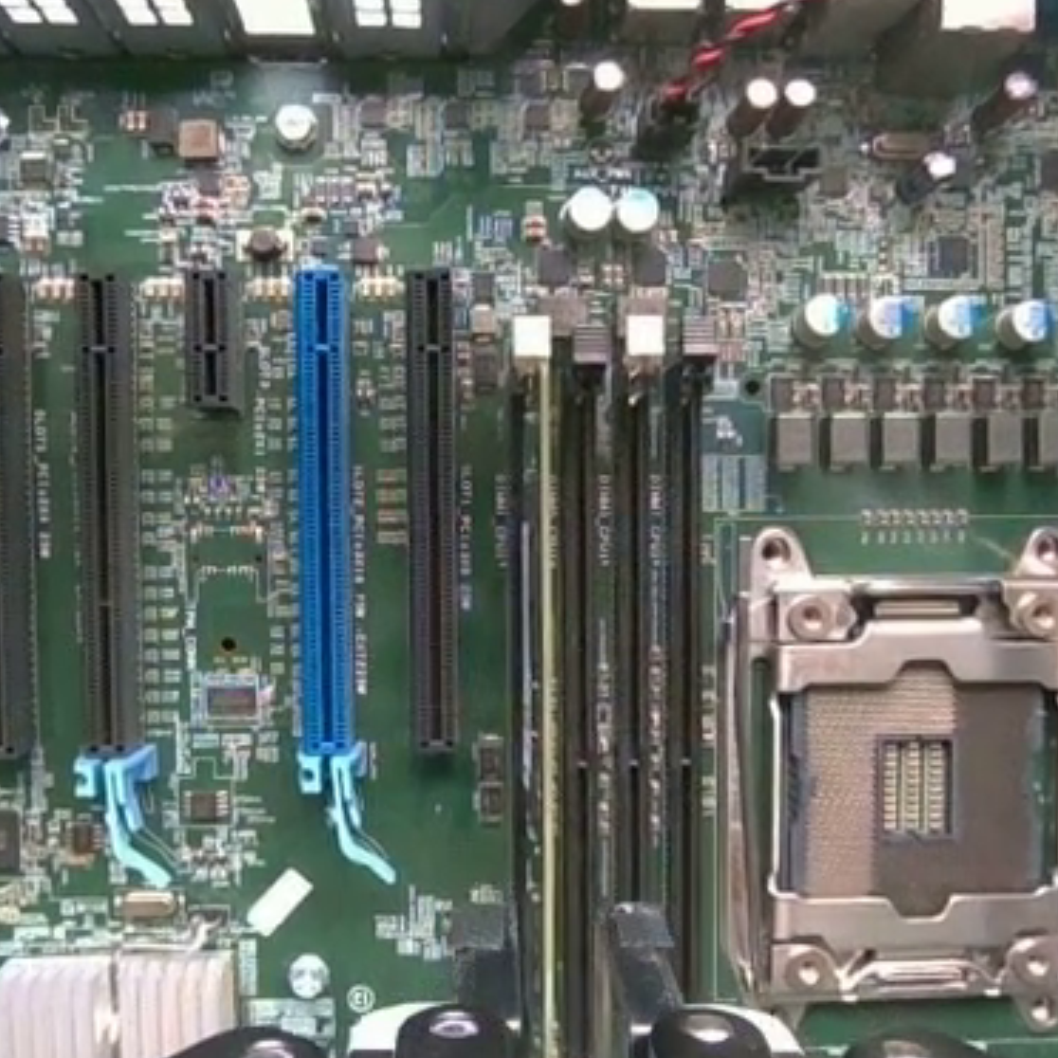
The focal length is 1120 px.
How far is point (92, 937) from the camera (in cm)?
21.8
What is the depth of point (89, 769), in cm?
20.1
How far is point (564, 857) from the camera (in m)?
0.219
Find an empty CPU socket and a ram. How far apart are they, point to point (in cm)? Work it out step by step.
Empty CPU socket: at (911, 789), depth: about 22.3 cm
Ram: at (550, 732), depth: about 21.6 cm
Difference in the image plane: about 7.4 cm
Depth difference = 22.3 - 21.6 = 0.7 cm
Straight-line distance = sqrt(difference in the image plane^2 + depth difference^2) = sqrt(7.4^2 + 0.7^2) = 7.4 cm
